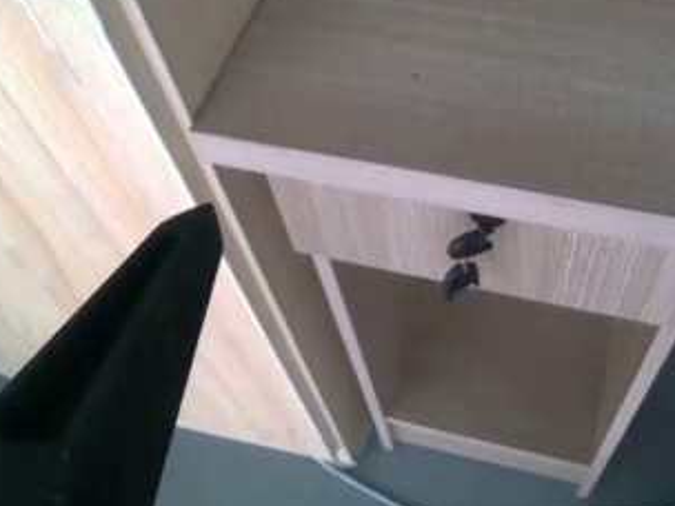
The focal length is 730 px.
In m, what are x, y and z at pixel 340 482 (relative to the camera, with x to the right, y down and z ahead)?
(0.007, 0.334, 1.042)

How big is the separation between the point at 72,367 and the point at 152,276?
0.02m

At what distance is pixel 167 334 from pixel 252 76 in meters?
0.37

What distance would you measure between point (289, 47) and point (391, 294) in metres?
0.42

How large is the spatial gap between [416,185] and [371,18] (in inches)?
5.15

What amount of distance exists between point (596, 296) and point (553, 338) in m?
0.51

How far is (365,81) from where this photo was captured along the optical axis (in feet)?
1.45

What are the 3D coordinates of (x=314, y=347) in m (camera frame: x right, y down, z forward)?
(-0.022, 0.098, 0.745)

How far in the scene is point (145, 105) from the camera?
1.348 feet

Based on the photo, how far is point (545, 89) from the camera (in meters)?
0.42

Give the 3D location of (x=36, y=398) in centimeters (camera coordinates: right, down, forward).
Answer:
(-3.5, 1.7, 8.9)

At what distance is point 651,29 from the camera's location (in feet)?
1.42

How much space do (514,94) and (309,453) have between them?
70.2 centimetres

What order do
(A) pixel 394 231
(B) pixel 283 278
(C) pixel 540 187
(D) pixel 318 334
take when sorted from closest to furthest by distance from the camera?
(C) pixel 540 187, (A) pixel 394 231, (B) pixel 283 278, (D) pixel 318 334

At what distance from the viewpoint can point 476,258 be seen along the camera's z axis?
472 millimetres

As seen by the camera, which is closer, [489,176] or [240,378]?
[489,176]

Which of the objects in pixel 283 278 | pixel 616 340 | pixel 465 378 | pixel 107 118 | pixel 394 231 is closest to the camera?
pixel 107 118

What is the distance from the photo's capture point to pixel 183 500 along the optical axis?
3.518ft

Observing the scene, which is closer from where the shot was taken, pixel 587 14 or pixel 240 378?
pixel 587 14

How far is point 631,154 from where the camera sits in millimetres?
386

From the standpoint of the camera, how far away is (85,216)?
54.8 centimetres

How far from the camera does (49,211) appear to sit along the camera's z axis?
557mm

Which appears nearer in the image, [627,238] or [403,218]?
[627,238]
